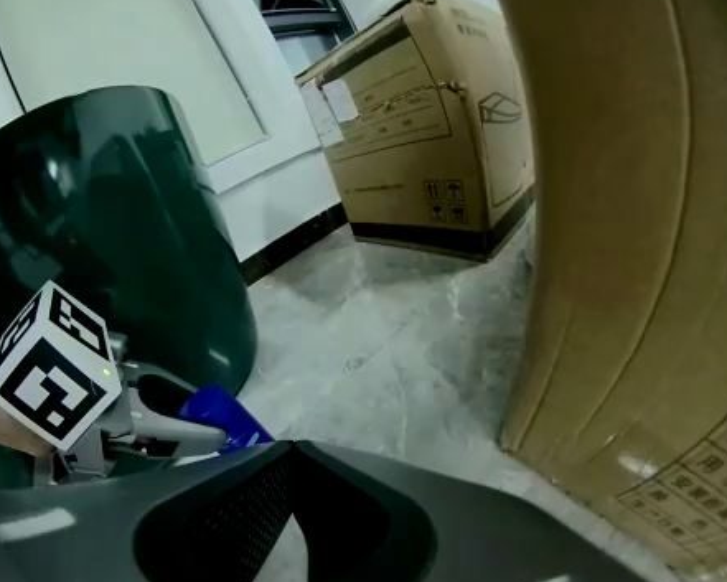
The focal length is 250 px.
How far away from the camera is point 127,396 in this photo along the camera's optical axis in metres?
0.123

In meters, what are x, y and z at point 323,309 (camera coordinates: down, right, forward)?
(0.041, -0.090, 0.567)

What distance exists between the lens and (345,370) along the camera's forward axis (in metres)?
0.400

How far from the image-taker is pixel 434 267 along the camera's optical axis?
584mm

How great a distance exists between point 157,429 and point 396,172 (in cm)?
62.6

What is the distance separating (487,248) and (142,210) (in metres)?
0.609

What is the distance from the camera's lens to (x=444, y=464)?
0.249 m

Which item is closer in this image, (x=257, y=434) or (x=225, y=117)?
(x=257, y=434)

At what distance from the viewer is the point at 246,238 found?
2.569 feet

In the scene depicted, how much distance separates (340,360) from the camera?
1.384ft

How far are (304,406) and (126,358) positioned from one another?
10.70 inches

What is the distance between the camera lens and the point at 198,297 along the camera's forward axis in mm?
323

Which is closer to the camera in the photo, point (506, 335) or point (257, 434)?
point (257, 434)

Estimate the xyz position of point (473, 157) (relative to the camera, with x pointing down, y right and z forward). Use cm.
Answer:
(-23.9, 20.4, 43.1)

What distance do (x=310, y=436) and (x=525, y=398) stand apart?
268 mm

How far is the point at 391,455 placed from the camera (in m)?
0.268

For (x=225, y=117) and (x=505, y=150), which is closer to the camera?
(x=505, y=150)

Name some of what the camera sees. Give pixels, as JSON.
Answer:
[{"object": "dark green bathtub", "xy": [88, 220]}]
